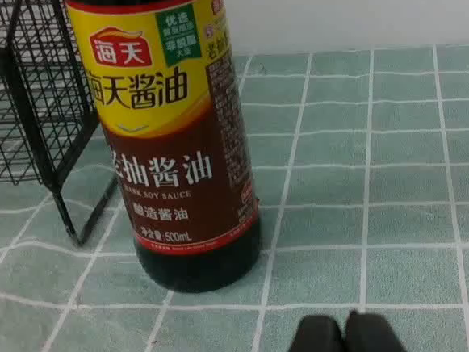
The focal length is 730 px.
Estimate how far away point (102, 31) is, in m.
0.25
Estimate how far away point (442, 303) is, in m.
0.34
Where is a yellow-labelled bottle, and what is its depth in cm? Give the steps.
Location: (161, 85)
Opposite edges: (92, 93), (234, 67)
Size in pixels = sqrt((234 - 92)^2 + (93 - 67)^2) = 144 px
Real size ≈ 5.6 cm
Depth = focal length * real size / size in pixels = 730 * 5.6 / 144 = 28.4 cm
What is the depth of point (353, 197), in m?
0.41
